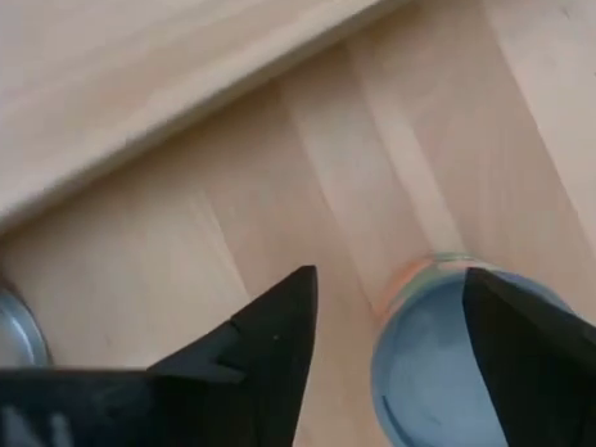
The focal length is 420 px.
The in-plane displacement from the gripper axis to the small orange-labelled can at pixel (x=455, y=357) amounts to 1.2in to the right and 2.3in down.
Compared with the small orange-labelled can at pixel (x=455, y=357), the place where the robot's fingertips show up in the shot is higher.
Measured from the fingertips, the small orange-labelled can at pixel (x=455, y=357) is 3.1in away.
